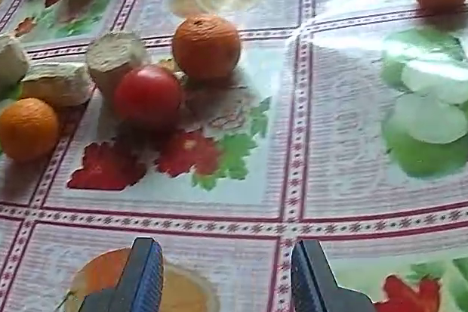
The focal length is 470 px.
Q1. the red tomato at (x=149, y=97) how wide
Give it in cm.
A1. 3.2 cm

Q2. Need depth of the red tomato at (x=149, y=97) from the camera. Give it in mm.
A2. 212 mm

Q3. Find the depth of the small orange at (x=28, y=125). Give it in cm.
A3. 21.9 cm

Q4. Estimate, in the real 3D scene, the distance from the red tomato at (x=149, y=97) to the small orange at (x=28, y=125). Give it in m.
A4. 0.065 m

